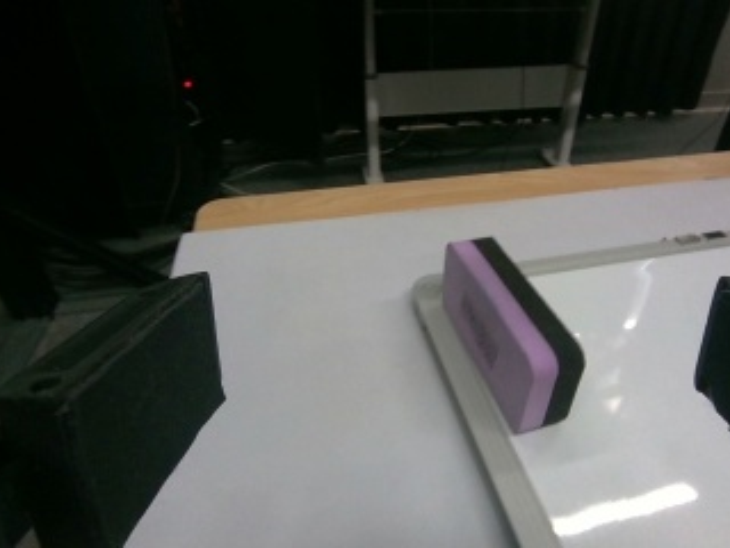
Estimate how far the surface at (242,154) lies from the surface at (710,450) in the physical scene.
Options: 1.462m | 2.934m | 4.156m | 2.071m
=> 2.071m
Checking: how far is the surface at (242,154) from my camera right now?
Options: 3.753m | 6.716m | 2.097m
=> 2.097m
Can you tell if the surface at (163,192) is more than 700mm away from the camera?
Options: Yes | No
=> Yes
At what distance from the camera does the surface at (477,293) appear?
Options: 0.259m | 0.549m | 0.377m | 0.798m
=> 0.259m
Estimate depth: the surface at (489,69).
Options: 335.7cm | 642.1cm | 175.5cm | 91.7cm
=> 175.5cm
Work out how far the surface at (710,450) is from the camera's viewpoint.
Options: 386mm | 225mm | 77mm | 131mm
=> 225mm
